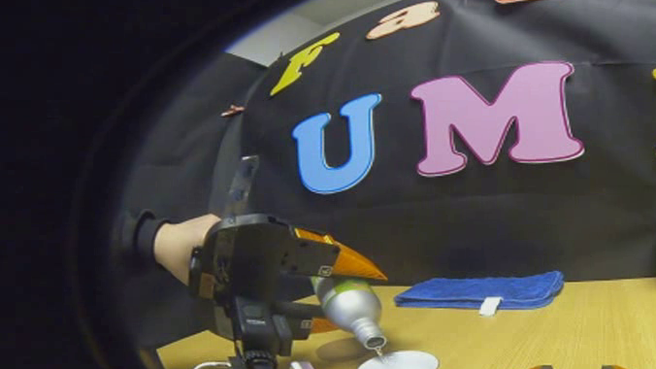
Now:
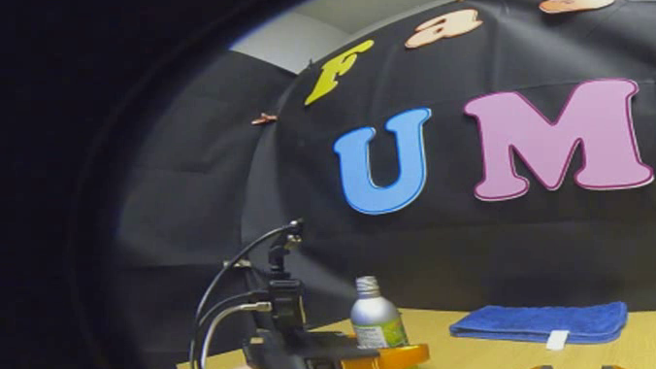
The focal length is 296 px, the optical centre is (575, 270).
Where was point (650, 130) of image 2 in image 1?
[583, 108]
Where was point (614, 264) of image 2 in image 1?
[546, 234]
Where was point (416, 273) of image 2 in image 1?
[366, 247]
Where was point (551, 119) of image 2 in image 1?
[489, 100]
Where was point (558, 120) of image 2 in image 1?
[495, 101]
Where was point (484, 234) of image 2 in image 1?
[427, 209]
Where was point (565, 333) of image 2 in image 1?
[497, 299]
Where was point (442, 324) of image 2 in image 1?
[388, 295]
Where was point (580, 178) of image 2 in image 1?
[514, 152]
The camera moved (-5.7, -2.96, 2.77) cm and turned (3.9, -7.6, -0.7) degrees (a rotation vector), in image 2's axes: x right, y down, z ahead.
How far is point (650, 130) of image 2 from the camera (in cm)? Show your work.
In image 1: (583, 108)
Lens distortion: too large to triangulate
Depth ≈ 48.0 cm
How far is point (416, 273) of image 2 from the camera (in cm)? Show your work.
In image 1: (366, 247)
Lens distortion: too large to triangulate
Depth ≈ 66.6 cm
